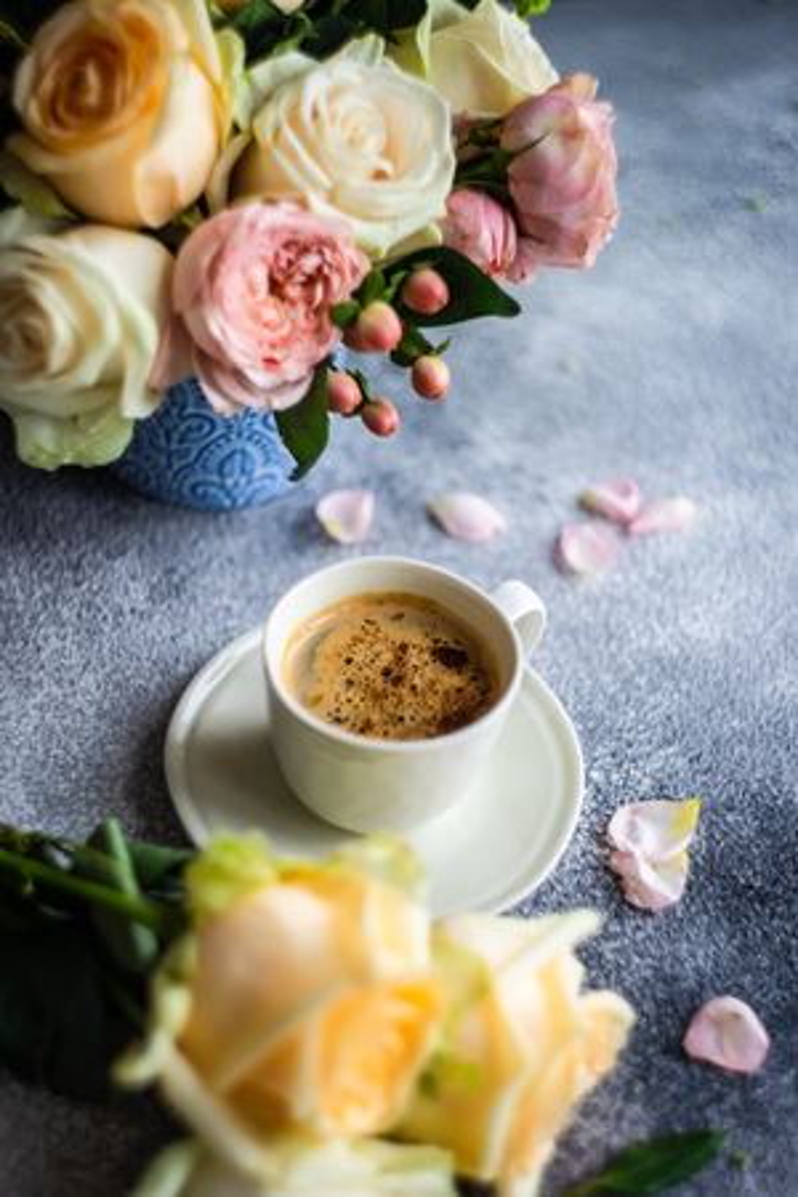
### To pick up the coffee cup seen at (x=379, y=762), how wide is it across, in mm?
88

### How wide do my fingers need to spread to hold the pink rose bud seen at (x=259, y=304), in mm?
67

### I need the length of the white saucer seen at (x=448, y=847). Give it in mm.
145

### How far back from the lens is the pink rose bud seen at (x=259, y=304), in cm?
76.2

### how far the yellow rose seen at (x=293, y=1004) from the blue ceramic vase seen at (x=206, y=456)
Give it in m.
0.360

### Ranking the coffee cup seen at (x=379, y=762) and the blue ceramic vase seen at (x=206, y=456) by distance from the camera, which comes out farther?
blue ceramic vase

